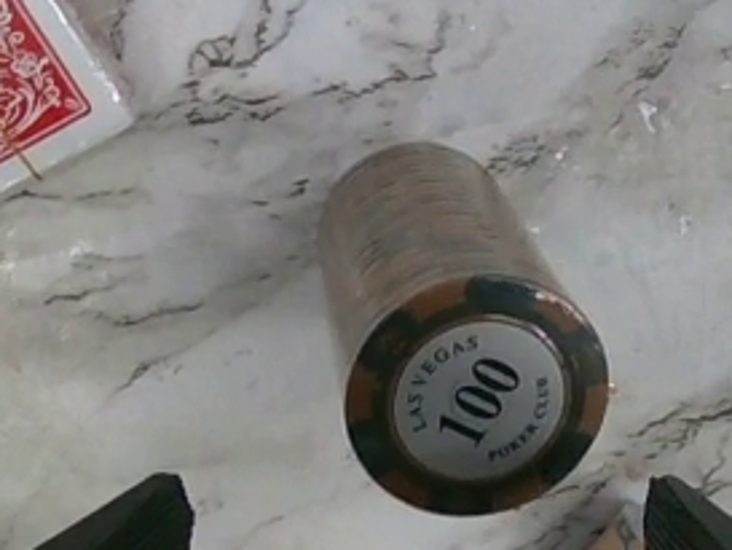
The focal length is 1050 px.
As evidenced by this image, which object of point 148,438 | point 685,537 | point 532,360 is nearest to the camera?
point 685,537

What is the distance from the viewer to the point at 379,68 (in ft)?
0.670

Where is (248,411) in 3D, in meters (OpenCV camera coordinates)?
(-0.025, 0.029, 0.226)

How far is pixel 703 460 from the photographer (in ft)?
0.795

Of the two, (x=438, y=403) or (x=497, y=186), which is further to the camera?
(x=497, y=186)

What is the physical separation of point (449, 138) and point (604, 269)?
45 mm

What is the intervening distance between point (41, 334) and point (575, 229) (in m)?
0.110

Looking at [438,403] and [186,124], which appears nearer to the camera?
[438,403]

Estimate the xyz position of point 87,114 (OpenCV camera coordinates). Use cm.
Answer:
(-4.6, -2.7, 18.3)

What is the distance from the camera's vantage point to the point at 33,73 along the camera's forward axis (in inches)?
7.11

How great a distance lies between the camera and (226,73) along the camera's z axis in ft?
0.662

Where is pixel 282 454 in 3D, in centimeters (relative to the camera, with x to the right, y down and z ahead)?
(-1.8, 3.9, 23.0)

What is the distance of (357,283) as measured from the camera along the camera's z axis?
0.547 feet

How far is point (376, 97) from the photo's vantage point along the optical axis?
0.206m

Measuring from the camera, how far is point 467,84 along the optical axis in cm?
20.7

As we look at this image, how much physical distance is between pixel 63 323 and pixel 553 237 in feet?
0.331

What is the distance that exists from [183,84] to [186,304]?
0.143ft

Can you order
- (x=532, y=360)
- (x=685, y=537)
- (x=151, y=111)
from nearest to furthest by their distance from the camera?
(x=685, y=537) < (x=532, y=360) < (x=151, y=111)

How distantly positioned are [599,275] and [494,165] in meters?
0.034

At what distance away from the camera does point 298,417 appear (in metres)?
0.227

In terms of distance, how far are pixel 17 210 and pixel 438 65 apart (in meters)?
0.084

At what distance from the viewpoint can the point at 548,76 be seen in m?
0.208
